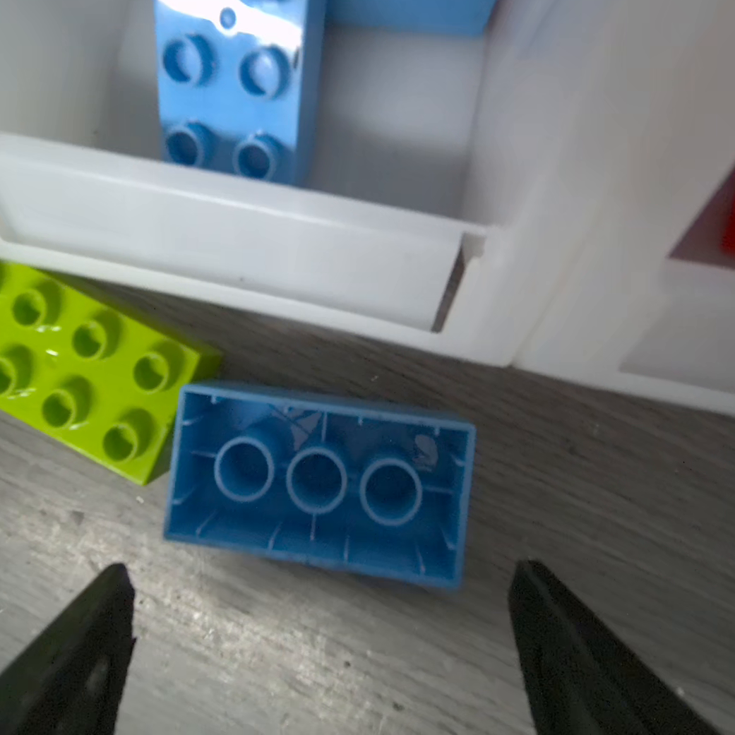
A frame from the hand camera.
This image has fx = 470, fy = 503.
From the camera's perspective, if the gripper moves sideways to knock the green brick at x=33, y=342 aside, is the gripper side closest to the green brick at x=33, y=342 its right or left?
left
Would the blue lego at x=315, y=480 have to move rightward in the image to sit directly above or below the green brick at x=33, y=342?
no
